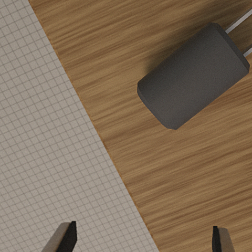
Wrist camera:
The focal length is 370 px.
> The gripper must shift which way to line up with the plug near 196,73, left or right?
The lateral correction needed for the plug near 196,73 is to the right.
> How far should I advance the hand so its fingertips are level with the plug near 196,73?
The approach depth from the fingertips to the plug near 196,73 is about 5.4 centimetres.
